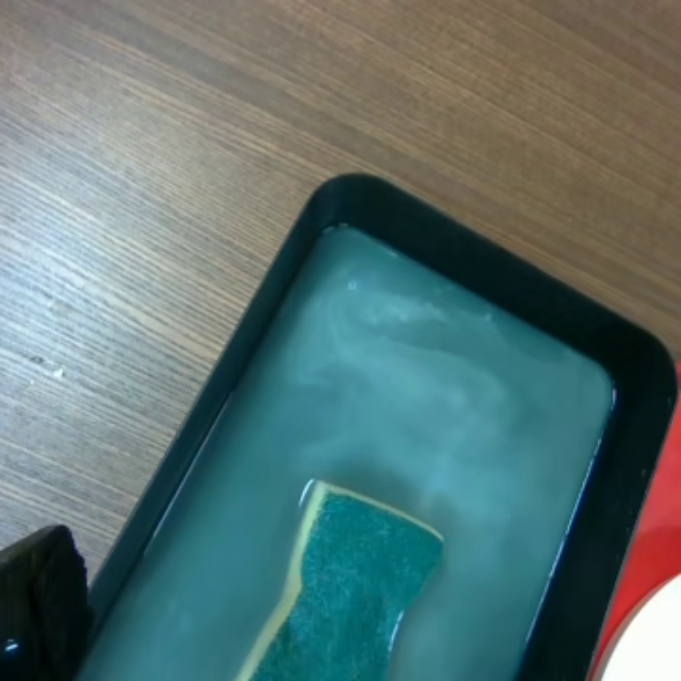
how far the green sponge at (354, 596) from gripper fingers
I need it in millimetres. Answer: 159 millimetres
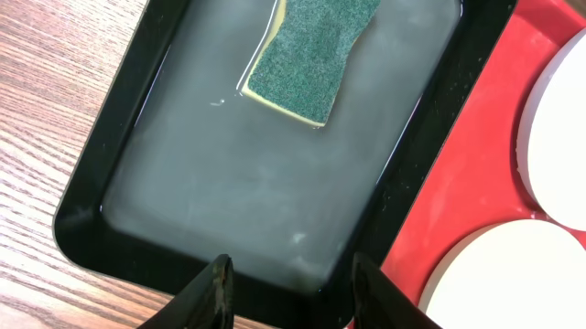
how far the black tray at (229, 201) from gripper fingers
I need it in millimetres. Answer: 120 millimetres
